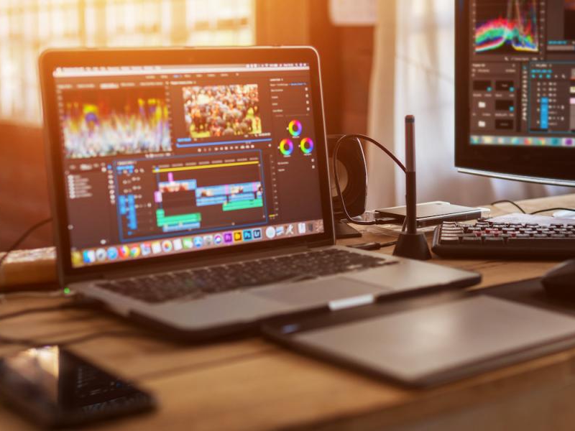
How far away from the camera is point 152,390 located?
652mm

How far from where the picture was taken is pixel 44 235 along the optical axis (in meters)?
4.43

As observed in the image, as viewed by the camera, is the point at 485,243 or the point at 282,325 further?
the point at 485,243

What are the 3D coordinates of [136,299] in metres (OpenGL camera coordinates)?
(-0.14, -0.08, -0.84)

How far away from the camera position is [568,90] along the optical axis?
4.15ft

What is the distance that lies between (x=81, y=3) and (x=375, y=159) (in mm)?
2149

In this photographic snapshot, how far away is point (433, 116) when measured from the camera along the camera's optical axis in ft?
7.59

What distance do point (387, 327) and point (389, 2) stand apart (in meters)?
1.64

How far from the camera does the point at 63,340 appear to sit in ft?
2.60

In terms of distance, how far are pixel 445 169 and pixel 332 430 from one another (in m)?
1.78

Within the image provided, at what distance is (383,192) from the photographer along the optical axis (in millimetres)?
2278

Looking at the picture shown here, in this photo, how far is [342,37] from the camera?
2.58m

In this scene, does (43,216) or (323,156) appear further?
(43,216)

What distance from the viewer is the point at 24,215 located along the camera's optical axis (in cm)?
476

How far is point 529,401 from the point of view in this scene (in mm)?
699

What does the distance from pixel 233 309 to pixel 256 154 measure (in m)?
0.29

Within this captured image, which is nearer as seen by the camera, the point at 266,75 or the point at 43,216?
the point at 266,75

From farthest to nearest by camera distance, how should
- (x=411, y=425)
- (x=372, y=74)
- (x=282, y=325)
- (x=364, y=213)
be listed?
(x=372, y=74) > (x=364, y=213) > (x=282, y=325) > (x=411, y=425)

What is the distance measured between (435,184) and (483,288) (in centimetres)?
139

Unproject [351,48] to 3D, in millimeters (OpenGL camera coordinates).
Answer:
(180, 467, -2559)

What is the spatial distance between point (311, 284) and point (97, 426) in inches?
13.6

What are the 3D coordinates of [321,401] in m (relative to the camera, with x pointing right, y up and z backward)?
(0.02, -0.13, -0.62)

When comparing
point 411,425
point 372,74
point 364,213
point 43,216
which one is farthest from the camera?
point 43,216
